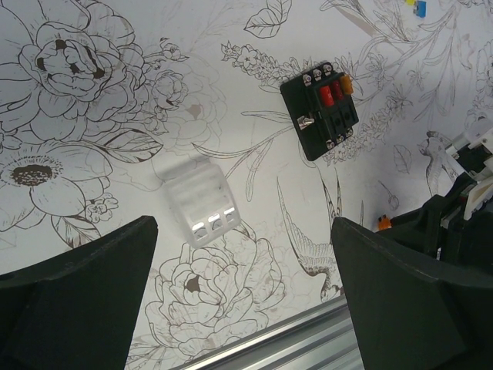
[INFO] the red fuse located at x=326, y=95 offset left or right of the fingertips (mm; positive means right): +83
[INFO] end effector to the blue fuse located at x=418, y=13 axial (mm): 335
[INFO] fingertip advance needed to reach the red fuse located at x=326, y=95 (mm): 170
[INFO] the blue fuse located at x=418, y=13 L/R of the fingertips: right
